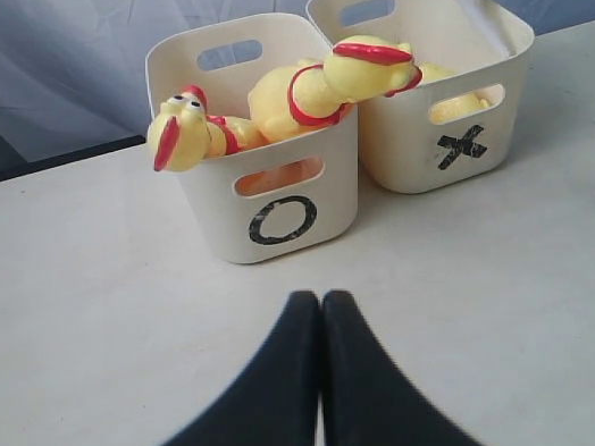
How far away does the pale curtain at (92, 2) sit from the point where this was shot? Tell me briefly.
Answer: Somewhere near 742 mm.
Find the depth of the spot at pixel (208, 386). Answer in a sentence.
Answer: The camera is 465 mm from the spot at pixel (208, 386).
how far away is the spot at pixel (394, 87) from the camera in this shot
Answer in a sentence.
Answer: It's 315 mm away.
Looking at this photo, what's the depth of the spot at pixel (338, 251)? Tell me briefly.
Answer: Looks like 546 mm.
